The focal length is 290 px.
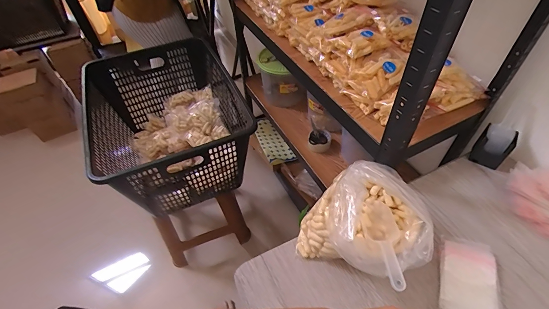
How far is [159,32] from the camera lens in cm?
145.9

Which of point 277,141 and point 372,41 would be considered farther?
point 277,141

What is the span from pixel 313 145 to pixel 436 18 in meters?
0.757

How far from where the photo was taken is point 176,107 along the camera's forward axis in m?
1.200

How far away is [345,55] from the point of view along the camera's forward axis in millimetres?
713

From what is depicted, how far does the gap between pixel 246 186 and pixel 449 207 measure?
1185 mm

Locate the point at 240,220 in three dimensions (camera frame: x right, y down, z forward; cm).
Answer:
(-15.3, 30.1, 132.2)

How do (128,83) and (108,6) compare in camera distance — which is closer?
(128,83)

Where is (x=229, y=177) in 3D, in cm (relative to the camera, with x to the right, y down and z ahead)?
(-14.8, 7.6, 95.5)

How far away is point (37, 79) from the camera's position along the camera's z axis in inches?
66.36

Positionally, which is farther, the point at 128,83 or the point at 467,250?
the point at 128,83

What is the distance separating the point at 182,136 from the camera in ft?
3.559

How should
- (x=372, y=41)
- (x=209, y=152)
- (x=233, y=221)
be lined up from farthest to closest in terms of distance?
(x=233, y=221)
(x=209, y=152)
(x=372, y=41)

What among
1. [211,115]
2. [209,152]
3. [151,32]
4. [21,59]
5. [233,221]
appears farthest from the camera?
[21,59]

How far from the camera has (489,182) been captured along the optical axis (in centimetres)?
65.7

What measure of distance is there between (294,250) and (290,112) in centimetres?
77.3

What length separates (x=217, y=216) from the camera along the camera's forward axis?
1773 mm

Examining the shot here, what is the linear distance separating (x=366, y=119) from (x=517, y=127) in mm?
333

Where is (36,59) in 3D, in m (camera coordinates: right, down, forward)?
(-1.506, -0.601, 1.847)

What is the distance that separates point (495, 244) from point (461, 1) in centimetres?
45.5

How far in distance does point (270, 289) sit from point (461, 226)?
405 millimetres

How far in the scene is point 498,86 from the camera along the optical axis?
2.183ft

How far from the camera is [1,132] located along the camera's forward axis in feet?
6.505
